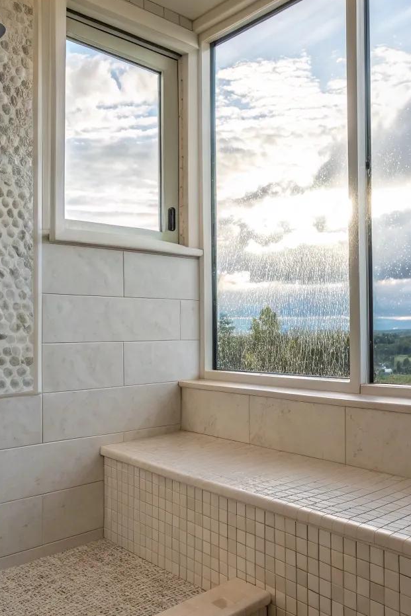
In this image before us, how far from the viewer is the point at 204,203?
3058 millimetres

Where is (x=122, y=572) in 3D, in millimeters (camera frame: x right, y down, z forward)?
(-326, 1053, 2264)

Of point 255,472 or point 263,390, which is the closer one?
point 255,472

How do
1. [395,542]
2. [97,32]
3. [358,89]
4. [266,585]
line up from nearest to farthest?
1. [395,542]
2. [266,585]
3. [358,89]
4. [97,32]

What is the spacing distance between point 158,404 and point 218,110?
1602 mm

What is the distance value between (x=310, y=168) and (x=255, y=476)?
4.58 ft

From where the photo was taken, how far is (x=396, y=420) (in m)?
2.02

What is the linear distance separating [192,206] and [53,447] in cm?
141

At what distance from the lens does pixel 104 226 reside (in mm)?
2765

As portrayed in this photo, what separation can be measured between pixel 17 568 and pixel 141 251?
1.49 m

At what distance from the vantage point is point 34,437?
7.99ft

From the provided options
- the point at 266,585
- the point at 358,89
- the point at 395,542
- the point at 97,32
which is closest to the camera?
the point at 395,542

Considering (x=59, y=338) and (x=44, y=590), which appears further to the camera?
(x=59, y=338)

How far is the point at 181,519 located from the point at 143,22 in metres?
2.33

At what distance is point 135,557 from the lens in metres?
2.41

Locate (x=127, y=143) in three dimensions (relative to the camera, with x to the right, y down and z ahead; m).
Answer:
(-0.39, -0.83, 2.88)

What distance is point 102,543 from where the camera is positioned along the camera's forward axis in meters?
2.60

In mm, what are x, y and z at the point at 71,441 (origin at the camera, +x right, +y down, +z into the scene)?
(-595, 598, 2549)

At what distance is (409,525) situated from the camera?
4.98 feet

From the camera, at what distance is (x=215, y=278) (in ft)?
10.0

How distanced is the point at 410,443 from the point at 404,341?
1.32 feet

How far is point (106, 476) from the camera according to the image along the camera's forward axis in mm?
2643

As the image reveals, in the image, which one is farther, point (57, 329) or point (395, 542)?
point (57, 329)
